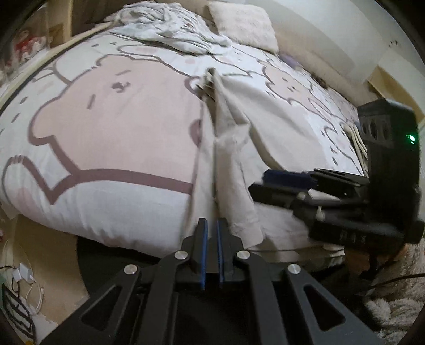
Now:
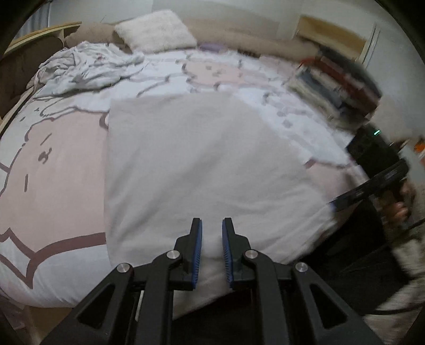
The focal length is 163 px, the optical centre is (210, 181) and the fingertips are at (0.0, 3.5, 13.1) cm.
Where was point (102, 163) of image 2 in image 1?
[187, 120]
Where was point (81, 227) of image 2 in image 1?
[157, 168]
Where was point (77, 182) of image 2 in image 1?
[158, 125]
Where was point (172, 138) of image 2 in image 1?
[256, 130]
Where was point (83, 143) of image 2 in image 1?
[167, 94]
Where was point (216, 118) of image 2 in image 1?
[289, 129]
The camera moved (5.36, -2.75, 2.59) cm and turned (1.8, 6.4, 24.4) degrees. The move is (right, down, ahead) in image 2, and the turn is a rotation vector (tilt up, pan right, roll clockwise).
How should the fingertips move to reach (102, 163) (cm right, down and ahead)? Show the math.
In image 1: (187, 120)
Lens distortion: too large to triangulate
Depth: about 17.0 cm
Right of the camera: about -13.5 cm
Down from the camera: about -2.2 cm
From the fingertips = (right, down, depth) - fingertips = (-13.5, -2.2, 17.0) - (0.0, 3.5, 13.1) = (-13.5, -5.7, 3.9) cm
Between the fingers? no
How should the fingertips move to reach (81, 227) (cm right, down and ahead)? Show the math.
In image 1: (157, 168)
Lens distortion: too large to triangulate
Depth: about 11.6 cm
Right of the camera: about -12.4 cm
Down from the camera: about 4.4 cm
From the fingertips = (right, down, depth) - fingertips = (-12.4, 4.4, 11.6) - (0.0, 3.5, 13.1) = (-12.4, 0.9, -1.5) cm
Between the fingers? no
